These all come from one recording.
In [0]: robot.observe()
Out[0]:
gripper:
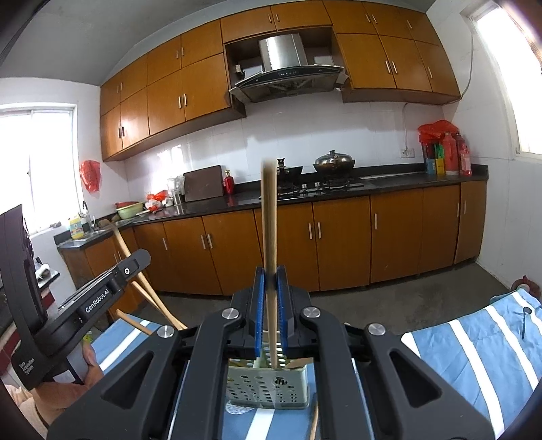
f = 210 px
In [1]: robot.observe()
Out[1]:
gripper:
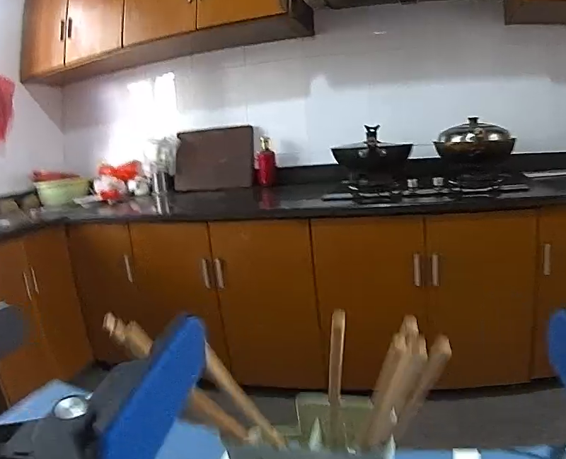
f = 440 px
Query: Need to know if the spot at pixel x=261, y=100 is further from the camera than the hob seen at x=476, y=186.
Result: yes
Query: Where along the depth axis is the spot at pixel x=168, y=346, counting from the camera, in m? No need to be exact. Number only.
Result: 0.1
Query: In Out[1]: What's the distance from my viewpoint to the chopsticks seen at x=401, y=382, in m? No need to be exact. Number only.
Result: 0.2
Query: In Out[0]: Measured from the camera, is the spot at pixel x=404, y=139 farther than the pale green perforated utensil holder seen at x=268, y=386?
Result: yes
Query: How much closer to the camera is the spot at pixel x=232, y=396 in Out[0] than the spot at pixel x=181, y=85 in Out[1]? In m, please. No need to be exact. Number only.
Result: 1.9
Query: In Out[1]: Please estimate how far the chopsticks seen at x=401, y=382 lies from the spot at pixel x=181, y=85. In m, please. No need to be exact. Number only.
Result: 2.2
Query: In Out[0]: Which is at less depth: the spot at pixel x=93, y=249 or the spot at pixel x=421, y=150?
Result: spot at pixel x=93, y=249
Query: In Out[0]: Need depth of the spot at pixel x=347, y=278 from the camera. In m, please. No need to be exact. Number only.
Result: 1.4
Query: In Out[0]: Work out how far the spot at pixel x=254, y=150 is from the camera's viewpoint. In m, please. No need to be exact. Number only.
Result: 1.8
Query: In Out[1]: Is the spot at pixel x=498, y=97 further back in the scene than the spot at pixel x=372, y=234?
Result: yes
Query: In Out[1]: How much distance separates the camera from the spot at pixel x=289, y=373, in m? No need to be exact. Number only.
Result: 1.6
